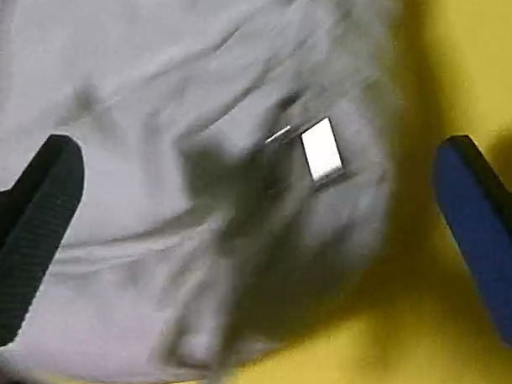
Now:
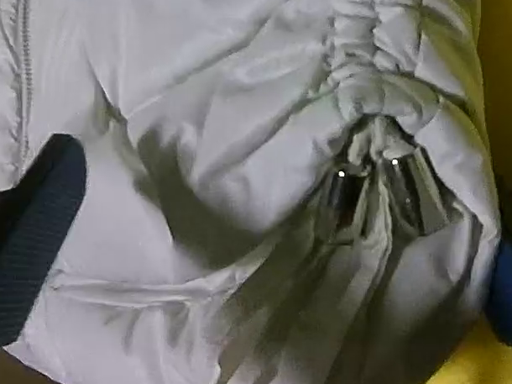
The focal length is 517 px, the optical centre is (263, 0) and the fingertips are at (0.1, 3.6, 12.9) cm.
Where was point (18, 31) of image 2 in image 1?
out of view
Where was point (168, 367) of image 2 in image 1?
[113, 315]
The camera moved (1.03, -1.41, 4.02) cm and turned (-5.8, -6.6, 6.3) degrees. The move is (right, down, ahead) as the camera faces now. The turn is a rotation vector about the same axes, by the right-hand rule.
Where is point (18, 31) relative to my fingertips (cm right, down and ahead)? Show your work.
Match in image 1: out of view, so can't triangulate
Depth by eye ≈ 30.2 cm
Right of the camera ≈ -15.6 cm
Down from the camera ≈ 2.0 cm
From the fingertips = (right, down, depth) − fingertips = (-15.6, 2.0, 30.2) − (0.1, 3.6, 12.9) = (-15.7, -1.6, 17.3) cm
Between the fingers? no
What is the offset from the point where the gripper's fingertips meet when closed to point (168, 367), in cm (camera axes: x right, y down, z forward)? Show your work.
Match in image 1: (113, 315)
Lens distortion: too large to triangulate
Depth by eye ≈ 11.0 cm
Right of the camera ≈ -2.5 cm
Down from the camera ≈ 9.8 cm
From the fingertips = (right, down, depth) − fingertips = (-2.5, 9.8, 11.0) − (0.1, 3.6, 12.9) = (-2.6, 6.2, -1.9) cm
Between the fingers? no
